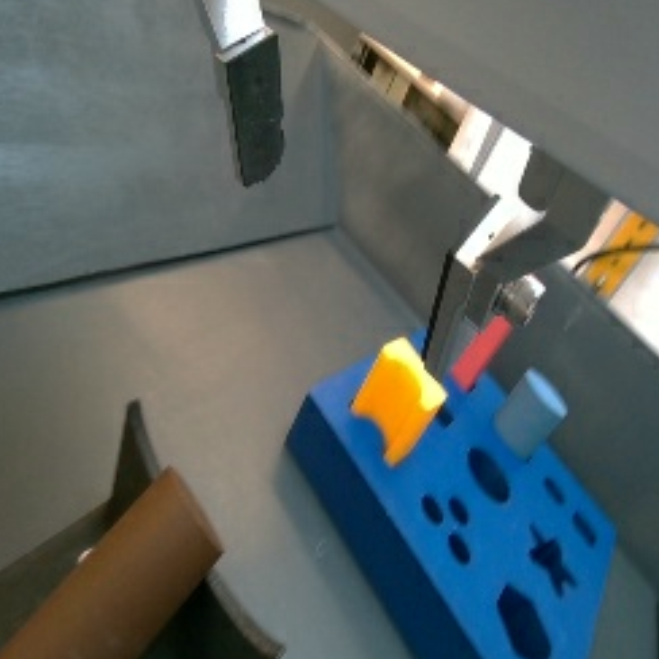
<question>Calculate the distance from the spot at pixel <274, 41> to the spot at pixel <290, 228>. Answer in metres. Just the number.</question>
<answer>0.402</answer>
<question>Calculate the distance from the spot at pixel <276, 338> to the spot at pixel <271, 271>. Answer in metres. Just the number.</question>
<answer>0.086</answer>
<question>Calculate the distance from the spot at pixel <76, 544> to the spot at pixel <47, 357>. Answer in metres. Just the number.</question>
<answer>0.114</answer>
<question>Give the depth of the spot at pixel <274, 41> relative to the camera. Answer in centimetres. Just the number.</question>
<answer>14.1</answer>
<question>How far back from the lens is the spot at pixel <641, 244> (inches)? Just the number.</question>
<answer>18.9</answer>
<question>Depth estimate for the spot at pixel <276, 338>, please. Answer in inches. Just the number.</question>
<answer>16.5</answer>
